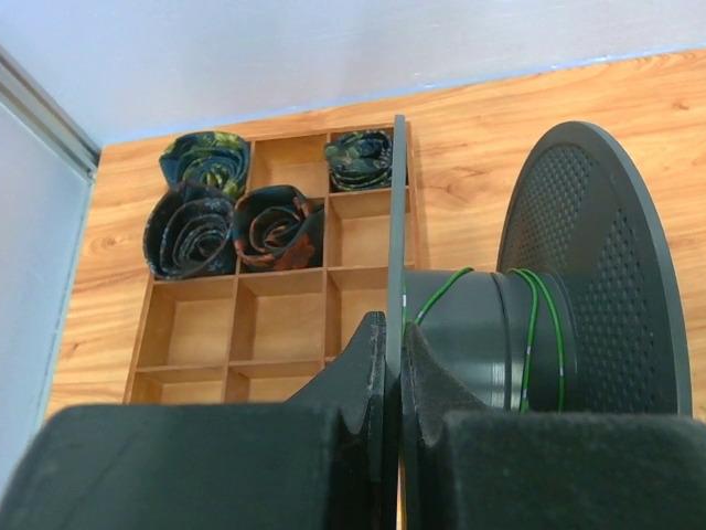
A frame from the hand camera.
Q1. Pixel <324, 246> or pixel <317, 141>: which one is farther away from the camera?
A1. pixel <317, 141>

Q2. Guess how far pixel <391, 36> is from the lens.
A2. 53.2 centimeters

Q3. From the camera, how far is pixel <118, 71>?
A3. 55.9 centimeters

Q4. Please verify whether the lens is less than 20 centimeters from pixel <365, 41>. Answer yes or no.
A4. no

